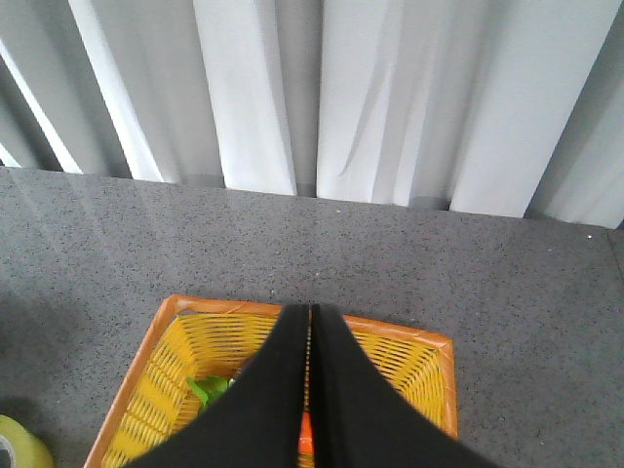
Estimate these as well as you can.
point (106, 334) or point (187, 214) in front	Point (106, 334)
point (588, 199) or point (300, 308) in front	Point (300, 308)
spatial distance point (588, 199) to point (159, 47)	54.3 centimetres
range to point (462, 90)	53.5 centimetres
